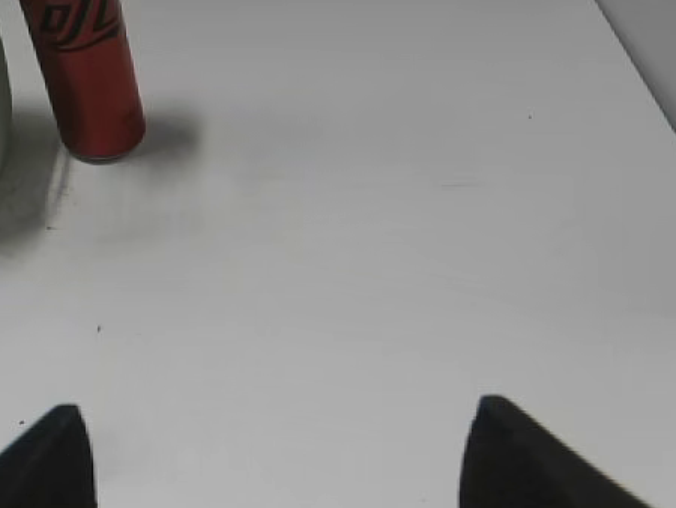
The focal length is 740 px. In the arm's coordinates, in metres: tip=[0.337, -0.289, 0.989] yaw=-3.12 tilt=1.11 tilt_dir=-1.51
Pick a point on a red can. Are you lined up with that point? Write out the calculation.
Red can: at (83, 63)
Spot straight below the gripper: below the picture
Error right in the picture ≈ -0.129 m
Error up in the picture ≈ 0.361 m
Picture right, in the arm's axes = (cos(yaw), sin(yaw)) = (cos(-3.12), sin(-3.12)) = (-1.000, -0.022)
Picture up, in the arm's axes = (-sin(yaw), cos(yaw)) = (0.022, -1.000)
Move = error right × picture right + error up × picture up = -0.129 × (-1.000, -0.022) + 0.361 × (0.022, -1.000) = (0.137, -0.358) m
New position = tip + move = (0.337, -0.289) + (0.137, -0.358) = (0.474, -0.647) m
Distance to move = √(0.137² + (-0.358)²) = 0.383 m
Lined up (within 0.02 m)? 0.383 ≥ 0.02, so no
